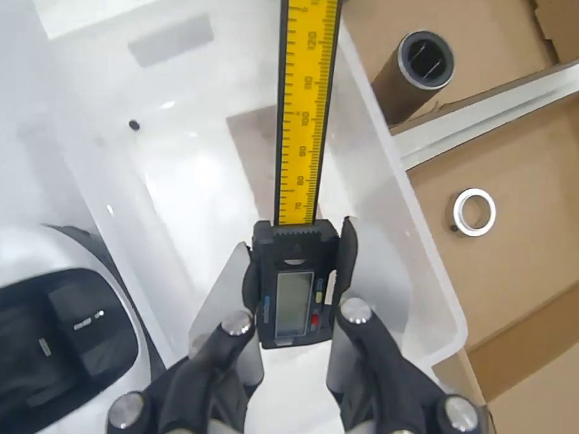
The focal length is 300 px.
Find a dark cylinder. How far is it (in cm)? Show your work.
Position in the image: (419, 68)
Edge pixels: (391, 54), (429, 98)
Apparent size = √((429 − 391)² + (98 − 54)²) = 58 px
Real size ≈ 4.7 cm
Distance from the camera = focal length × real size / apparent size = 300 × 4.7 / 58 = 24.3 cm
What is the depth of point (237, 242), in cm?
28.2
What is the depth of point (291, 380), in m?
0.293
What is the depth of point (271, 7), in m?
0.220
